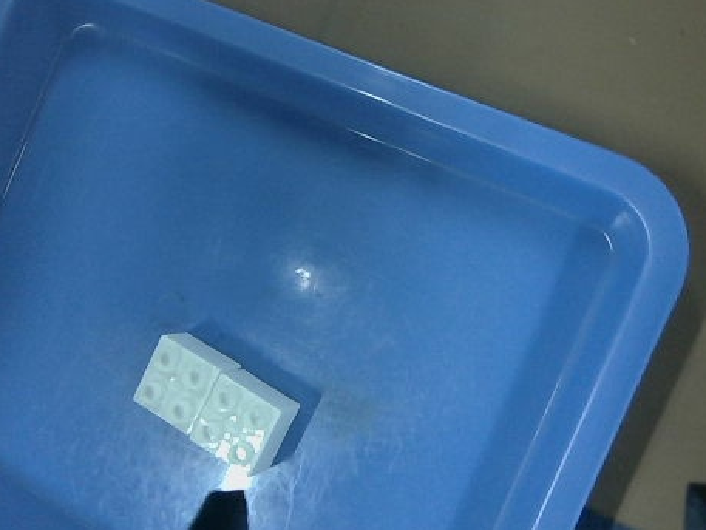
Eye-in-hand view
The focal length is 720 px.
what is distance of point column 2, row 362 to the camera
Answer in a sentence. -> Point column 2, row 362 appears at a camera distance of 0.374 m.
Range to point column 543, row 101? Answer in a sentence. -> Relative to the camera, point column 543, row 101 sits at a depth of 0.288 m.
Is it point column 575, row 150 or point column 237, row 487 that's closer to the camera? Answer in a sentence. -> Looking at point column 575, row 150 and point column 237, row 487, what sits nearer the lens is point column 575, row 150.
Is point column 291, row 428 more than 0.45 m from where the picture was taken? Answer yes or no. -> no
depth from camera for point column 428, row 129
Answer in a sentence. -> As far as I can tell, point column 428, row 129 is 0.277 m from the camera.
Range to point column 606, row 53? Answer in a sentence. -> Measured from the camera, point column 606, row 53 is 0.280 m away.
